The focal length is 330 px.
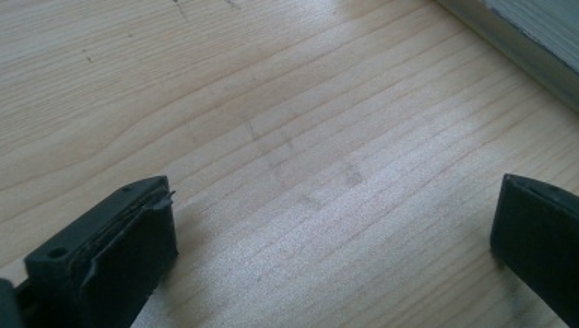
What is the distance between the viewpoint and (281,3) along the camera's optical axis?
145mm

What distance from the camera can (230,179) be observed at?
0.357 ft

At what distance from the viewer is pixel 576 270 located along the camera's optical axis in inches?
2.48

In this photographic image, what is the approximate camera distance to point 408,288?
92 millimetres

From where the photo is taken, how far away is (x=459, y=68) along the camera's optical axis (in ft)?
0.413

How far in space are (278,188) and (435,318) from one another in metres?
0.059

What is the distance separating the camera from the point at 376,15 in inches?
5.50

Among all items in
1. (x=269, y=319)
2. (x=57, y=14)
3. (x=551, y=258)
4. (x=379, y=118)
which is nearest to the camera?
(x=551, y=258)

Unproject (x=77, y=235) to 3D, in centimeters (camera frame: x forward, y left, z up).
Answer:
(6.1, 3.9, -1.3)

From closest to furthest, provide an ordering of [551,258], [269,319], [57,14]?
[551,258] < [269,319] < [57,14]

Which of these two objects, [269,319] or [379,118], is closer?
[269,319]

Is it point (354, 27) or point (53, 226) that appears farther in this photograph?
point (354, 27)

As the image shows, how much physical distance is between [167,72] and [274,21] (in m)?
0.049

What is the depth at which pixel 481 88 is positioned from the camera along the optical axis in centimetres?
12.1

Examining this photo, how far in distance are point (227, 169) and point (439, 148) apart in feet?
0.239

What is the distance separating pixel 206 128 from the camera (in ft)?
0.387

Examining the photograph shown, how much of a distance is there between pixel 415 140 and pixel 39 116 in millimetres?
138

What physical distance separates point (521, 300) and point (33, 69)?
19.0 cm

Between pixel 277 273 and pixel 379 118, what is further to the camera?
pixel 379 118

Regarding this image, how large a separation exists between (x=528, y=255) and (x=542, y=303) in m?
0.028

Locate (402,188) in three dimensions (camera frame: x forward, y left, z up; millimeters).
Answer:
(105, -37, -8)

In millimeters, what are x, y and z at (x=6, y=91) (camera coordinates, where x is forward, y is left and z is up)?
(129, 109, 28)

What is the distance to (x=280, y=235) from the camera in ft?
0.329
